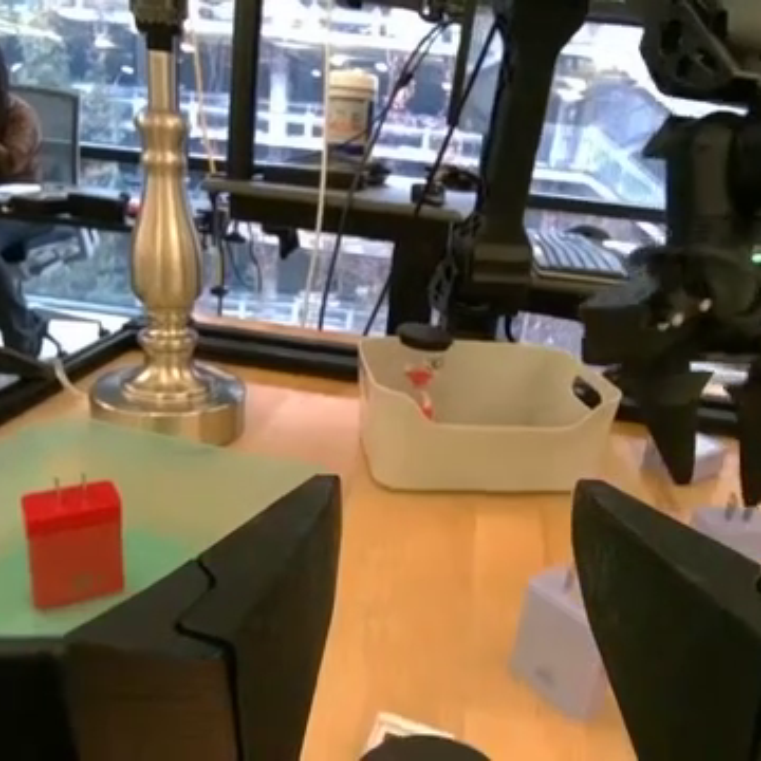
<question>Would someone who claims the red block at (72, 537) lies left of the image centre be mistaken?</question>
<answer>no</answer>
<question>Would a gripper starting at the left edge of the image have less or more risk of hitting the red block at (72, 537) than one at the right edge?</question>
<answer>more</answer>
